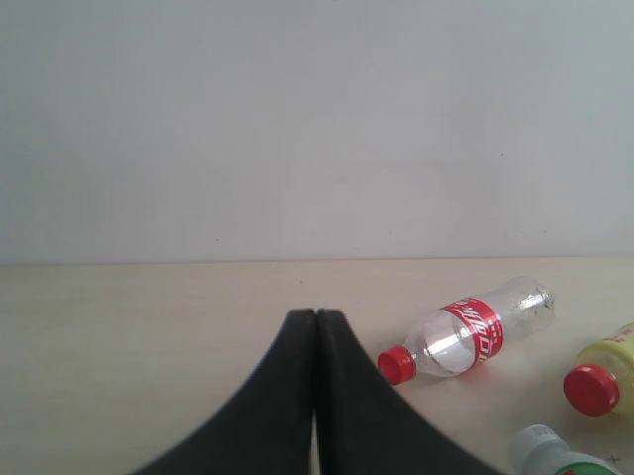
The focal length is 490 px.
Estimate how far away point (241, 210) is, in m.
0.653
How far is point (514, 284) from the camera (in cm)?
54.6
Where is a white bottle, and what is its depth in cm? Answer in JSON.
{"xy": [454, 338], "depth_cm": 45.2}
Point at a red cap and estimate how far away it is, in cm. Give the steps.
Location: (590, 388)
Opposite edges: (575, 407), (610, 372)
Size in the image = sqrt((610 - 575)^2 + (407 - 372)^2) = 49 px
Actual size ≈ 4.3 cm
Distance = focal length * actual size / size in the image = 490 * 4.3 / 49 = 43.0 cm
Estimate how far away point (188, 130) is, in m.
0.599
